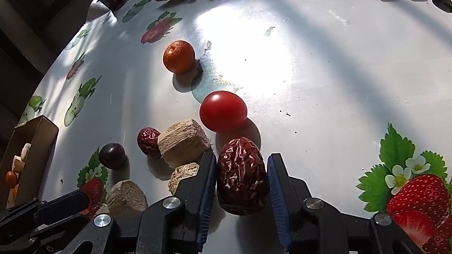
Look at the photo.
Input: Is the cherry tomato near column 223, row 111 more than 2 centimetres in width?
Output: yes
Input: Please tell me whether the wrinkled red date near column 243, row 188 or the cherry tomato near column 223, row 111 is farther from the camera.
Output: the cherry tomato
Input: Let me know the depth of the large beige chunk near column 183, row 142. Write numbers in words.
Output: fifteen centimetres
